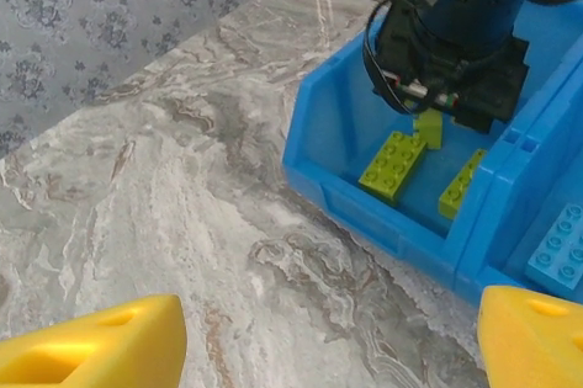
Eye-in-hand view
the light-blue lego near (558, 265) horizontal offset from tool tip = right: 15.6 centimeters
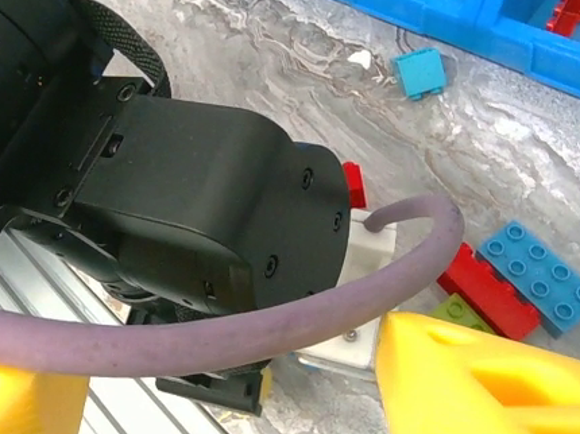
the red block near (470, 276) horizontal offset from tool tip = right: 14.5 centimeters
